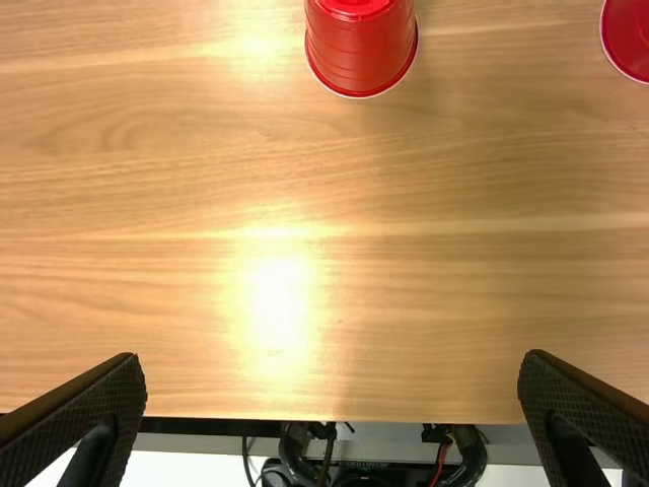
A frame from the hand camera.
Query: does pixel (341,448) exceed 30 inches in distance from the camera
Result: Nope
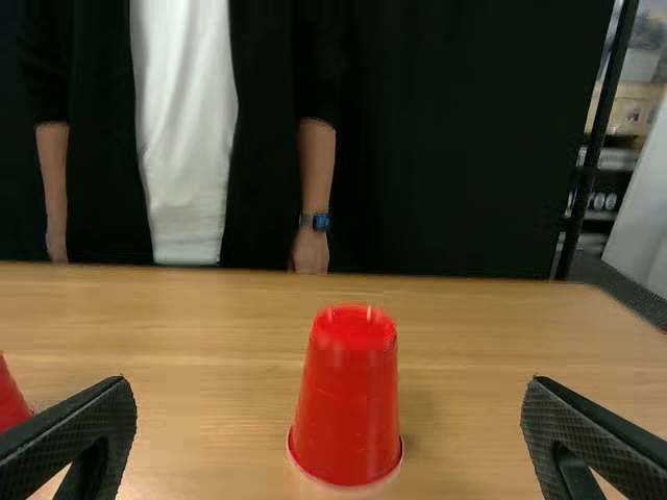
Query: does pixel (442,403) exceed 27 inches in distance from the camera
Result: Nope
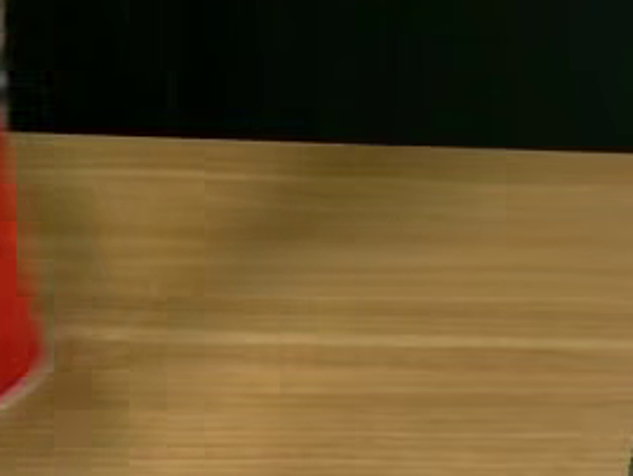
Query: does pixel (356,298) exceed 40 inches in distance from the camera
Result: Nope
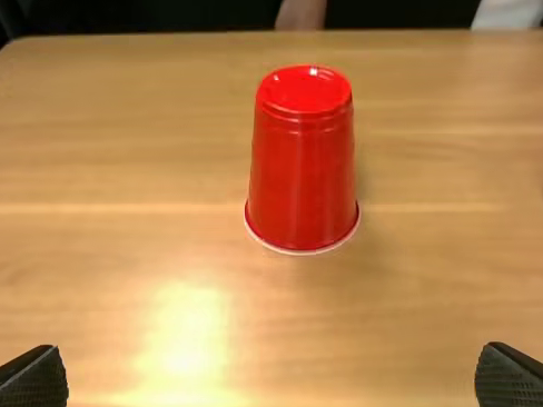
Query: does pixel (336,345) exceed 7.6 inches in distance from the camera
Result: Yep
